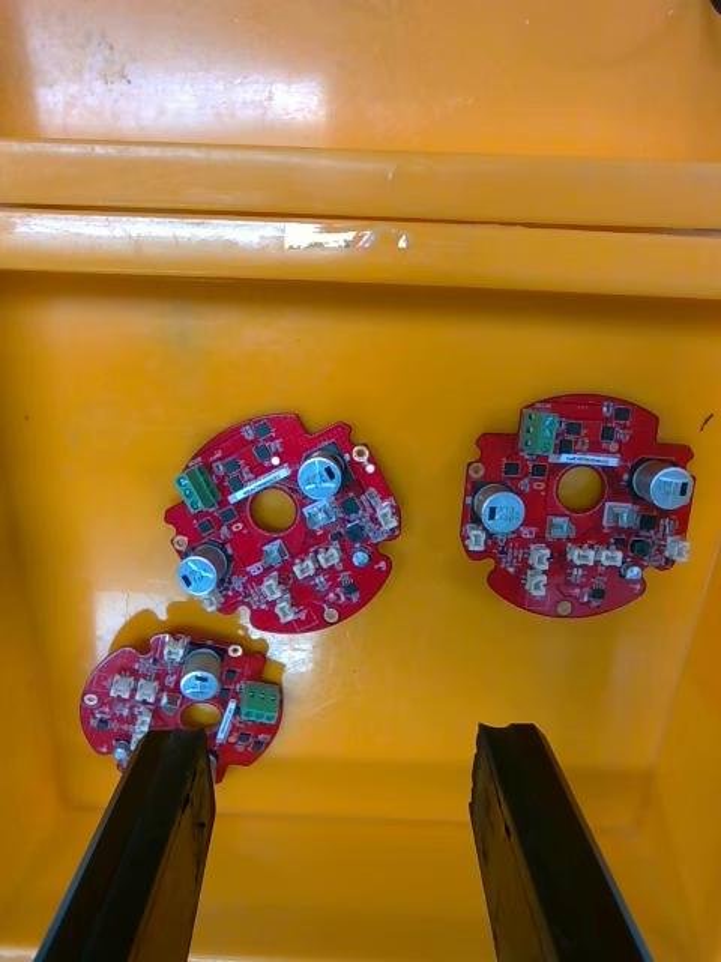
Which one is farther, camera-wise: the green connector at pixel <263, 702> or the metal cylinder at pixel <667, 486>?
The green connector.

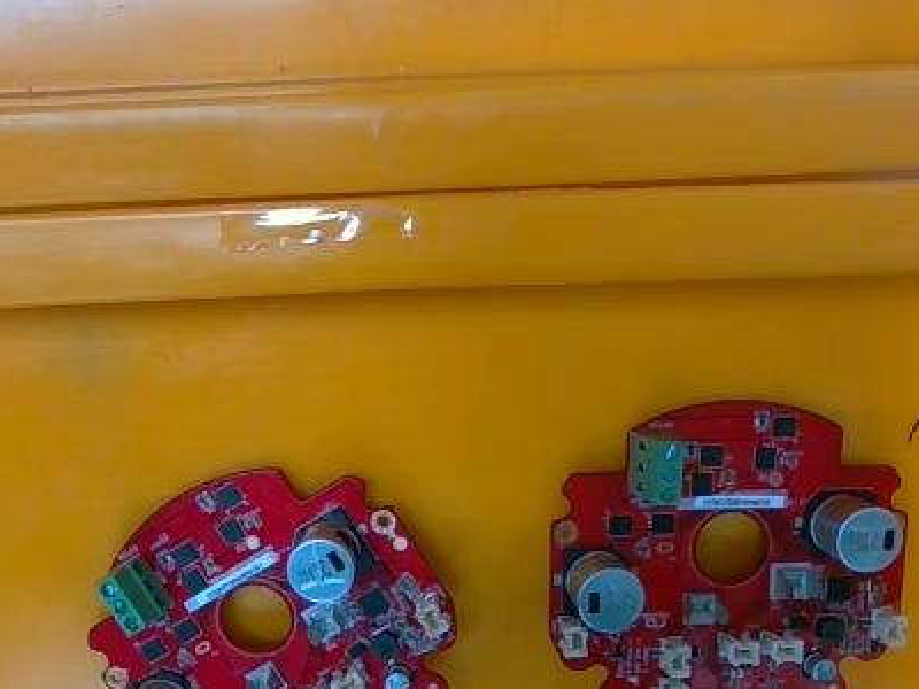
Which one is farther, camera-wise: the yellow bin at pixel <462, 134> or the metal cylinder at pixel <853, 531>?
The metal cylinder.

